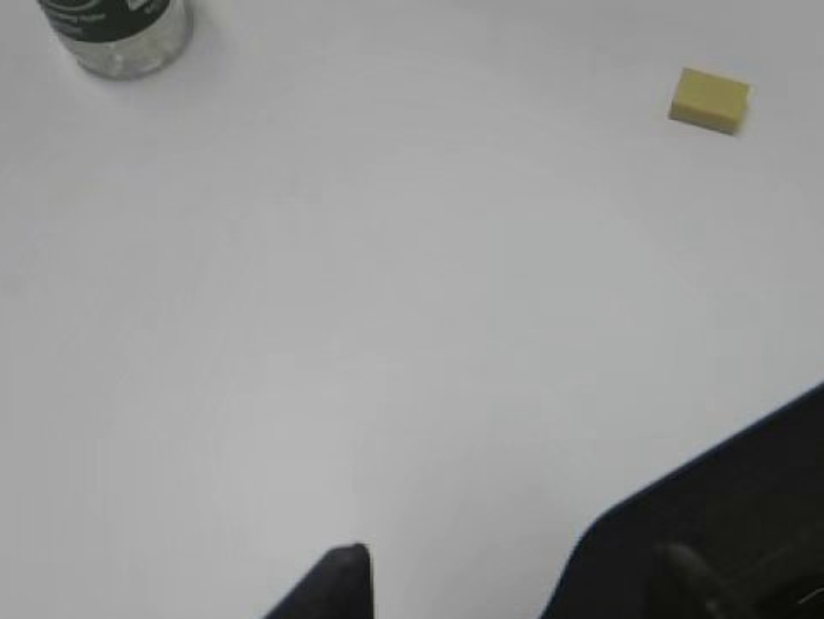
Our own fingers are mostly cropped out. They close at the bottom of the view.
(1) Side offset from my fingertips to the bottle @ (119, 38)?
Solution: 6.5 inches left
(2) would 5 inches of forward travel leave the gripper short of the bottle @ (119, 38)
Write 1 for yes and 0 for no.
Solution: 1
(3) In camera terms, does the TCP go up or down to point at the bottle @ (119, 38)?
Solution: up
